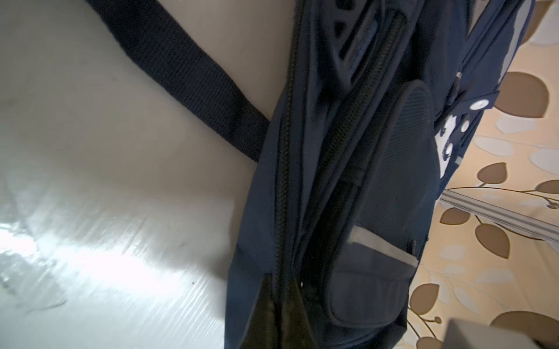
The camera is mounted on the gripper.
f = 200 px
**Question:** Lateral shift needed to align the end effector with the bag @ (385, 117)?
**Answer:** 6.2 cm right

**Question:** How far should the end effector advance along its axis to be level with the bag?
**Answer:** 5.1 cm

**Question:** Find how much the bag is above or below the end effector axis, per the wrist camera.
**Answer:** 6.5 cm up

